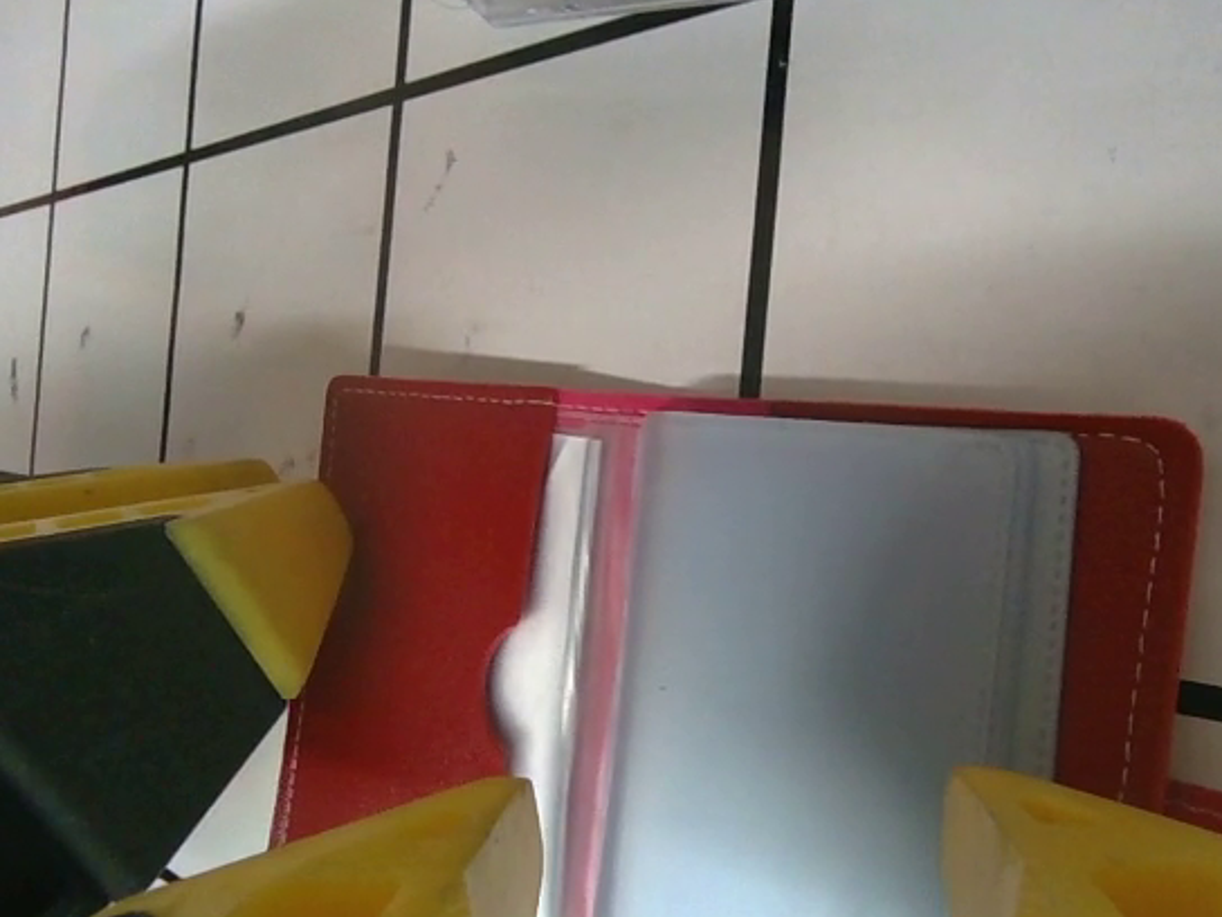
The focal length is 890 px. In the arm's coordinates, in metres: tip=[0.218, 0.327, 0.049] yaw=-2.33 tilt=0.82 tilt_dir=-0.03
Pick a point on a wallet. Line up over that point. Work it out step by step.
Wallet: pixel (742, 803)
Where the gripper would land: (865, 772)
Offset right in the image ≈ -0.019 m
Offset up in the image ≈ -0.006 m
Image right, in the arm's axes = (cos(yaw), sin(yaw)) = (cos(-2.33), sin(-2.33)) = (-0.688, -0.725)
Image up, in the arm's axes = (-sin(yaw), cos(yaw)) = (0.725, -0.688)
Move = offset right · image right + offset up · image up = -0.019 · (-0.688, -0.725) + (-0.006) · (0.725, -0.688) = (0.009, 0.018) m
New position = tip + move = (0.218, 0.327) + (0.009, 0.018) = (0.227, 0.345) m
Distance to move = √(0.009² + 0.018²) = 0.02012 m
Lined up before the move (within 0.02 m)? 0.02012 ≥ 0.02, so no
